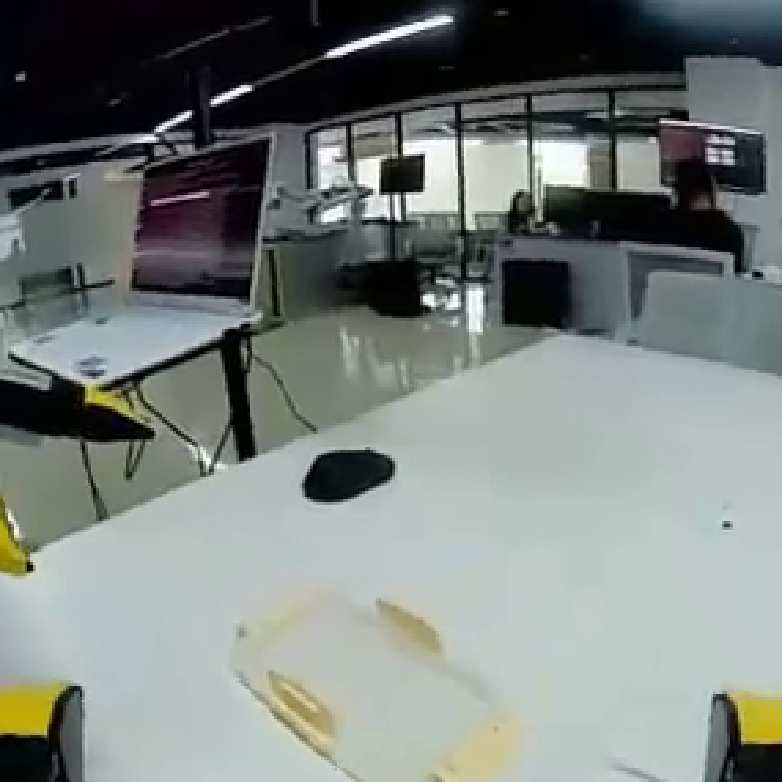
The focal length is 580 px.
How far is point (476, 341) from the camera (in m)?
4.158
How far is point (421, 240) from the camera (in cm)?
538.9
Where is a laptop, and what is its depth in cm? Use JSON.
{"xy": [201, 201], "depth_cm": 75.6}
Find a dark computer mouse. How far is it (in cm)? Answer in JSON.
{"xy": [341, 476], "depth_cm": 59.5}
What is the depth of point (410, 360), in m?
3.719
